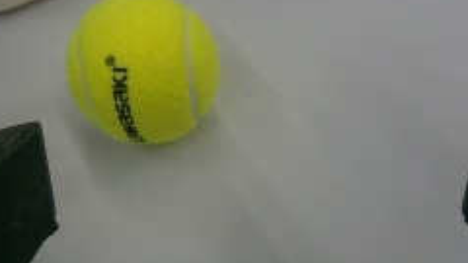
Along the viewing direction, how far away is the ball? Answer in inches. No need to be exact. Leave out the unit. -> 6
